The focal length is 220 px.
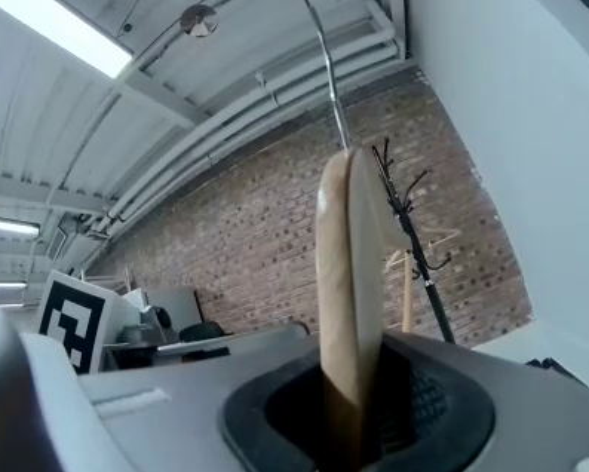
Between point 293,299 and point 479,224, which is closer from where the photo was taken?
point 479,224

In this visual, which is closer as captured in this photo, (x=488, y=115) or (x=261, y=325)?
(x=488, y=115)

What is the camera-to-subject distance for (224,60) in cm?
143.5

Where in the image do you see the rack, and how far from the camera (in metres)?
(402, 217), 0.969 metres

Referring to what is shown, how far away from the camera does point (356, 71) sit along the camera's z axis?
4.423ft

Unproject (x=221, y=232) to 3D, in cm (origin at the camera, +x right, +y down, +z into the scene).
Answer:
(-63.2, -2.9, 202.3)

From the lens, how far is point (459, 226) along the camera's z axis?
3.815 feet

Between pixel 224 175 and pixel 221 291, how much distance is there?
1002 millimetres

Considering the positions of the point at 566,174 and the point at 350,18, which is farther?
the point at 350,18

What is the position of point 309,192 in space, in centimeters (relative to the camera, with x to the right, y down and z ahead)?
(10.2, -32.2, 165.5)

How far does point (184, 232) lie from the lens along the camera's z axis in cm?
225.4

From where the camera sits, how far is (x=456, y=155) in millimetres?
1172

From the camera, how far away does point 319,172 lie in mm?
1624

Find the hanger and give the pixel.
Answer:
[346, 276]

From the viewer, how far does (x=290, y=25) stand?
4.080ft

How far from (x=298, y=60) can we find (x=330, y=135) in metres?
0.675

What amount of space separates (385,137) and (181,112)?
157.5cm

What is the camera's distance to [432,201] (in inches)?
49.12

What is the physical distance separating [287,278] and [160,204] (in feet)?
5.710
